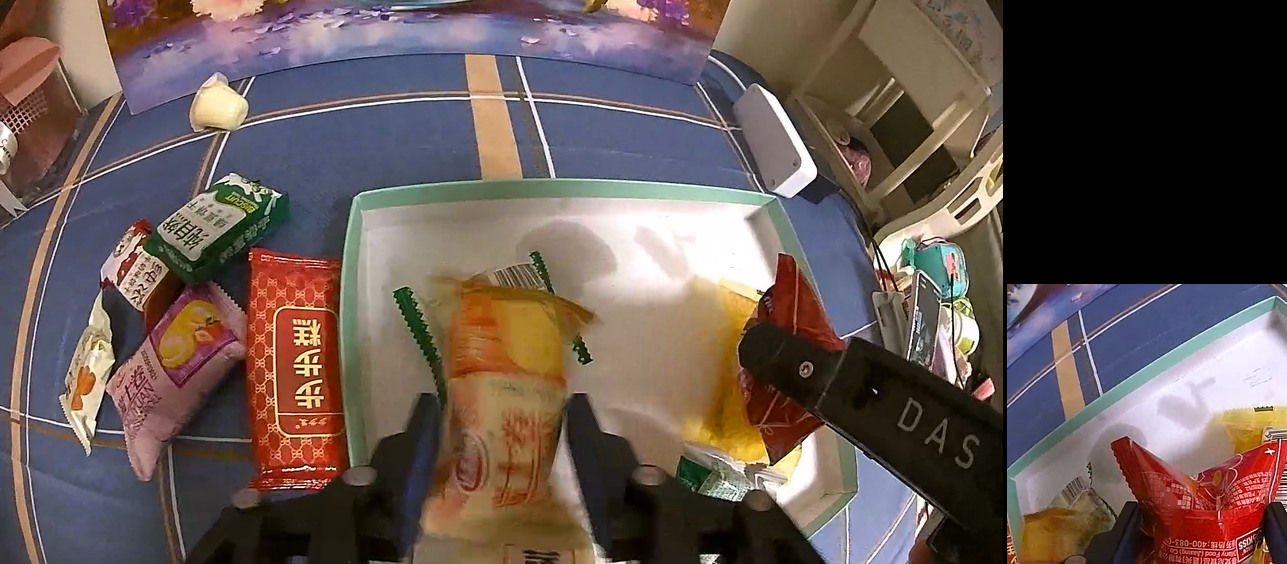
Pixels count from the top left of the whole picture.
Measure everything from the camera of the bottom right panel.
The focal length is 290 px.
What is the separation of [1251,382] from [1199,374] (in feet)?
0.14

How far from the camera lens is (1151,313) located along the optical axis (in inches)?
10.89

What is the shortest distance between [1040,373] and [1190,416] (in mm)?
204

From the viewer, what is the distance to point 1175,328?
0.26 metres

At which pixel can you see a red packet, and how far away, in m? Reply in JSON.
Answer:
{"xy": [1209, 509], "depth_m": 0.097}

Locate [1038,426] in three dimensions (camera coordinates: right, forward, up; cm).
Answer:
(-11.8, 29.3, -0.3)

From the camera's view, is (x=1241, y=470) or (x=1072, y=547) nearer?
(x=1241, y=470)

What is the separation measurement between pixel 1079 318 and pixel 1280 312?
0.770 feet

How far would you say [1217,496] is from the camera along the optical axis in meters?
0.10

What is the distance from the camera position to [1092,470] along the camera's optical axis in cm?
23.6

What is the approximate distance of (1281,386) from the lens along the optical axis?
0.19m

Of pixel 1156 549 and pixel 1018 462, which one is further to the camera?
pixel 1018 462

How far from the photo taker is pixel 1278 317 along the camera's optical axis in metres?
0.20

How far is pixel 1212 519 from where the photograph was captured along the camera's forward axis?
0.09 m

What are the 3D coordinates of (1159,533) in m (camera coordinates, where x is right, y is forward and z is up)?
(0.004, 0.101, -0.041)

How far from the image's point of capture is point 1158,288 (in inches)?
11.35

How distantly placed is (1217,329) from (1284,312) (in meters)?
0.06

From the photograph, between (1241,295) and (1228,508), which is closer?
(1228,508)
